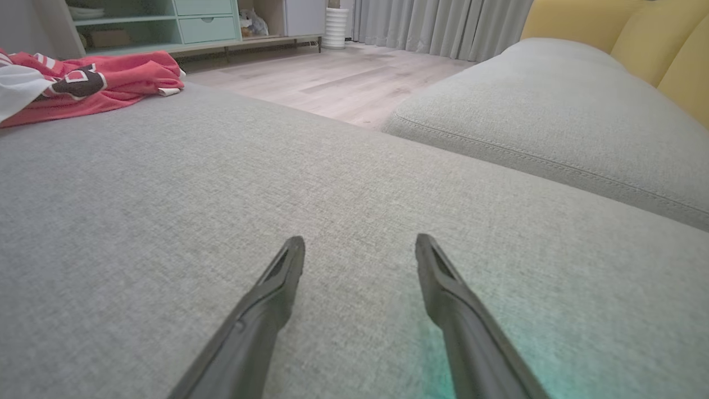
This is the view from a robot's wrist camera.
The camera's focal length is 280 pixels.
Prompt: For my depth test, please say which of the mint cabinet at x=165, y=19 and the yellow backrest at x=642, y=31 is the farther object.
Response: the mint cabinet

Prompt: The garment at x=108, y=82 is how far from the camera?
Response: 10.3 inches

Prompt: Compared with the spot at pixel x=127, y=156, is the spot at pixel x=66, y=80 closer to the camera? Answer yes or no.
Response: no

